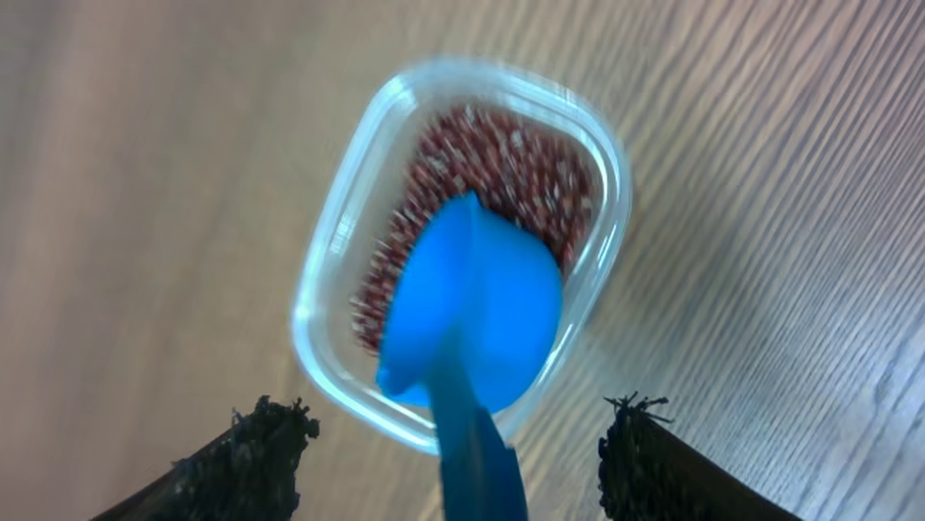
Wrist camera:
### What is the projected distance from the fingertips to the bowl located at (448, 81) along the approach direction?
Close to 0.128 m.

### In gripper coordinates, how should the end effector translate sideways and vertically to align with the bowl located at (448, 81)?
It's 0.005 m left and 0.058 m up.

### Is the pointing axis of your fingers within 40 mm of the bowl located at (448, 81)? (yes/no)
no

